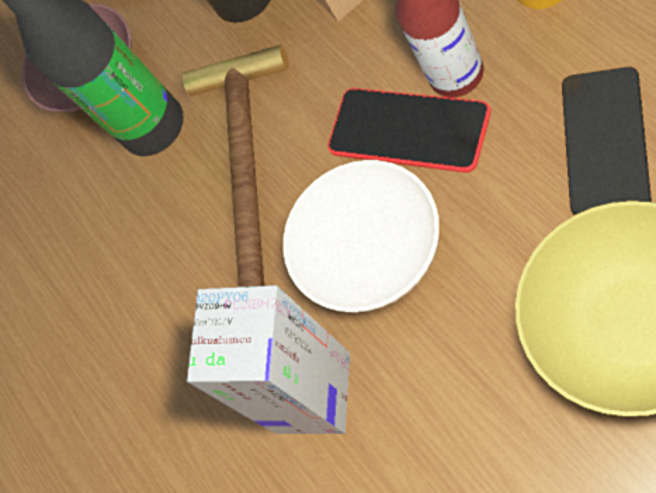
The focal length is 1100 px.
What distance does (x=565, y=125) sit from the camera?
1.014 metres

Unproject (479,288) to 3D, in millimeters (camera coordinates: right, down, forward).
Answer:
(136, 38, 991)

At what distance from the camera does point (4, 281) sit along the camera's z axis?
3.826 feet

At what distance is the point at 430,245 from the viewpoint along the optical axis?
3.276 ft

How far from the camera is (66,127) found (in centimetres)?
121.6

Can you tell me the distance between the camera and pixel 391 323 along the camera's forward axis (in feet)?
3.303

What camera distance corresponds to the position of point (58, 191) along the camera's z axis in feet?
3.895

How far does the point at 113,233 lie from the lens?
114.3 centimetres

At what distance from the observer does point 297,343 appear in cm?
88.0

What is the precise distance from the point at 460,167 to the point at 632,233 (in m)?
0.175

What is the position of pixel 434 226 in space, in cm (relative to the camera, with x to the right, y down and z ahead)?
(9.6, -1.8, 99.3)
